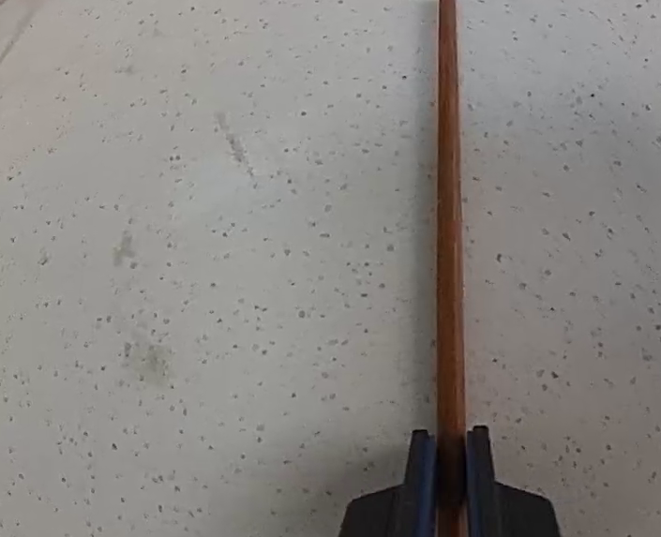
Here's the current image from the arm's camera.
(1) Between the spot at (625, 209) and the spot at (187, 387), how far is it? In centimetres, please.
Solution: 12.0
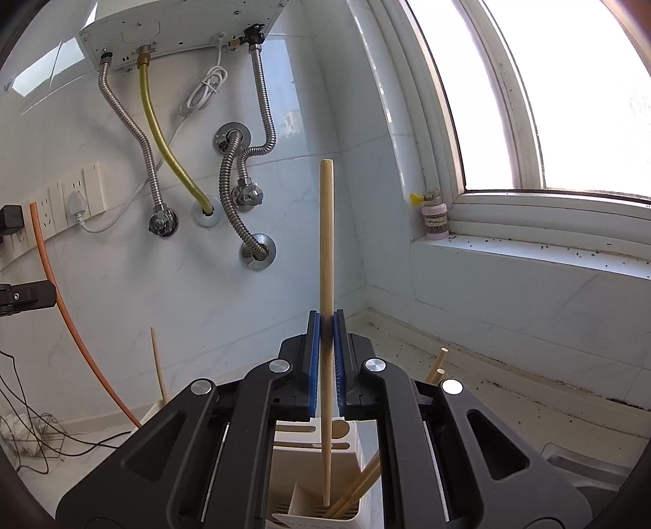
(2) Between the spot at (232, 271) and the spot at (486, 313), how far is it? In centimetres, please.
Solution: 42.5
